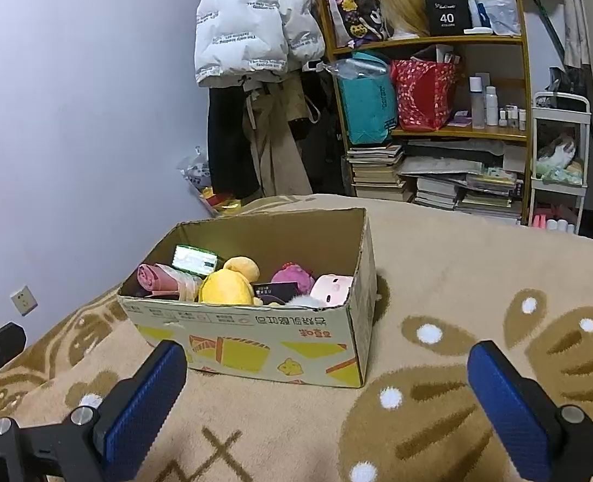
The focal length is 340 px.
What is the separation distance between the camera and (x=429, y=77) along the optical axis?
0.943 metres

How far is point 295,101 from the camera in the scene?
4.027 feet

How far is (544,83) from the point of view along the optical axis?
2.907ft

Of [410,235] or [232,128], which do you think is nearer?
[410,235]

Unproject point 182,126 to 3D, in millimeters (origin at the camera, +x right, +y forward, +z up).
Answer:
(-499, 1336, 490)

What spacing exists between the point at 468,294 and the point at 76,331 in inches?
22.99

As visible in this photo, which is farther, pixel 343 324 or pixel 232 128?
pixel 232 128

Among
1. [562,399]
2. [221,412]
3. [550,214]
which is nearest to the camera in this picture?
[562,399]

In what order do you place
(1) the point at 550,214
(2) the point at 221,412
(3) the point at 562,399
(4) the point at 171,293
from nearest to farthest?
(3) the point at 562,399
(2) the point at 221,412
(4) the point at 171,293
(1) the point at 550,214

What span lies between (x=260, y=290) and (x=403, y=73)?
97.4 cm

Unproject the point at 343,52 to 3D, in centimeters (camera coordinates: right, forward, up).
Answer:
(15.3, 105.2, 67.1)

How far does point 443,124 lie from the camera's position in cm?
103.4

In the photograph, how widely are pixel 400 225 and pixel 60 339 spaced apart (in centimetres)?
61.3

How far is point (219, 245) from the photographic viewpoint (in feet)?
1.386

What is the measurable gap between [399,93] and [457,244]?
0.786 m

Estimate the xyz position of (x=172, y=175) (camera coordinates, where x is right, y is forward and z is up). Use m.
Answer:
(-0.532, 1.357, 0.278)

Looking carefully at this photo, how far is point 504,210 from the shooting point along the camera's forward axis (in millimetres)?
1025

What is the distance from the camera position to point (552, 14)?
0.726 meters

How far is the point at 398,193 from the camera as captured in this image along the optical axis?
1211 millimetres

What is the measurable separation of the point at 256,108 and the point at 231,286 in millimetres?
1022

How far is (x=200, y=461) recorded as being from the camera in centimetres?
25.0

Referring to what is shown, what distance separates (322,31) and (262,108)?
1.197 feet

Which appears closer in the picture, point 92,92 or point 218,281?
point 218,281
